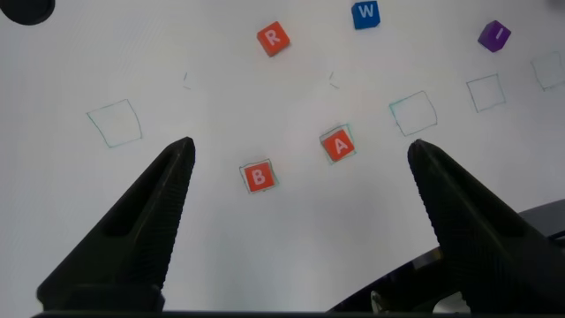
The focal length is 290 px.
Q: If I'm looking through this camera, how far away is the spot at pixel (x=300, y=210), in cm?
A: Approx. 36.5 cm
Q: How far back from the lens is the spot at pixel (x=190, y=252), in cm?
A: Approx. 34.7 cm
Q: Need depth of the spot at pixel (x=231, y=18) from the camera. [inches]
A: Approx. 13.9 in
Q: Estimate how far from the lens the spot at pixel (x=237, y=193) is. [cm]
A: Approx. 35.5 cm
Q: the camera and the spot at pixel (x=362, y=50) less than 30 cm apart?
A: No
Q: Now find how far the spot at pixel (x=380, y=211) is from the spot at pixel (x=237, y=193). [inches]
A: Approx. 7.5 in
